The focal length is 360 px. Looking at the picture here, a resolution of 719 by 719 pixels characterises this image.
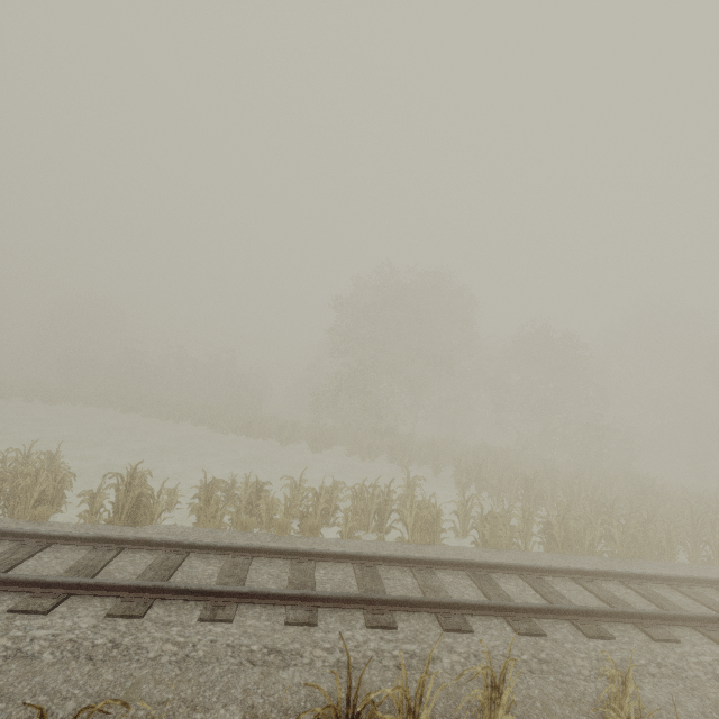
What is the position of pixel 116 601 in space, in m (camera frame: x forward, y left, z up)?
(5.32, 3.60, -3.58)

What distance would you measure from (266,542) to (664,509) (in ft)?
47.2

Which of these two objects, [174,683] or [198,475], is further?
[198,475]

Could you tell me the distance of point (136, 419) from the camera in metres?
31.1

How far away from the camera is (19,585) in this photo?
5246 mm

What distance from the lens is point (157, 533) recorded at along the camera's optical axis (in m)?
8.05

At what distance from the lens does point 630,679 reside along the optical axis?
4449 millimetres

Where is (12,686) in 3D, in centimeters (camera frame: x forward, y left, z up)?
(393, 379, -358)

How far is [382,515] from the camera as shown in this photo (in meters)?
11.1

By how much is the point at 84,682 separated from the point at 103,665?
0.88 feet

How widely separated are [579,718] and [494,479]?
12.1m

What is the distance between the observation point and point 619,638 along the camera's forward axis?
5957mm

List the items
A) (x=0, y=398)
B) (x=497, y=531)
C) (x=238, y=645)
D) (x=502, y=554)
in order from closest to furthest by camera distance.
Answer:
(x=238, y=645) → (x=502, y=554) → (x=497, y=531) → (x=0, y=398)

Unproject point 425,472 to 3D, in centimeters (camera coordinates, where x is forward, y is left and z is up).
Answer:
(2225, -407, -699)

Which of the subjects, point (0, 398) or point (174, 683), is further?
point (0, 398)

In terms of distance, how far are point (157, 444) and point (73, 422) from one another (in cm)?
959

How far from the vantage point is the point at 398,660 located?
4.98 meters

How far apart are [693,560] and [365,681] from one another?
40.3 ft

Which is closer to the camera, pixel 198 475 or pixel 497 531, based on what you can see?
pixel 497 531

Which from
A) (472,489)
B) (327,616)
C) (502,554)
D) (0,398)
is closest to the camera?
(327,616)

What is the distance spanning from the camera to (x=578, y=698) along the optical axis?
4.77 metres

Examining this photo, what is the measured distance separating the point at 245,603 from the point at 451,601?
336 cm

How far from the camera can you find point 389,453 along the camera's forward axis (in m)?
23.0
